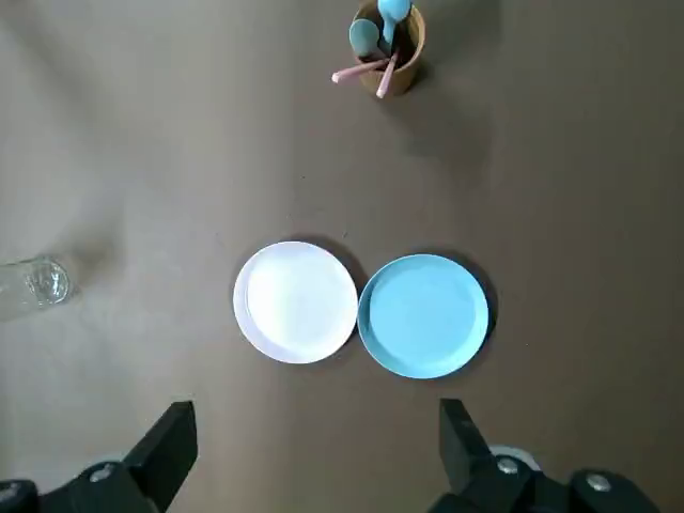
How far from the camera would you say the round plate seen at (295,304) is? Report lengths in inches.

It's 24.3in away.

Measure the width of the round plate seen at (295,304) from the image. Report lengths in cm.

My estimate is 18.3cm.

